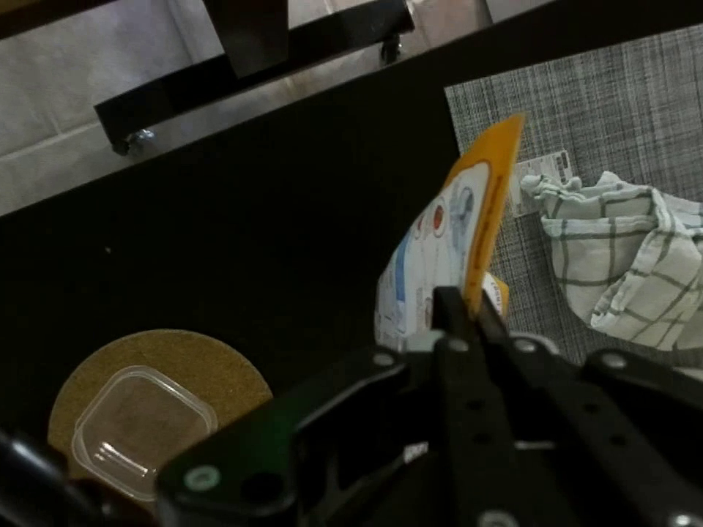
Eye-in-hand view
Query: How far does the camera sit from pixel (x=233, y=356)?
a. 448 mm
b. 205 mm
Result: a
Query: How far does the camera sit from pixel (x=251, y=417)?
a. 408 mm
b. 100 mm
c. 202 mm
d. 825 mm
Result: b
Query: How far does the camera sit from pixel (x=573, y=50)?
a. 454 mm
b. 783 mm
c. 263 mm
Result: a
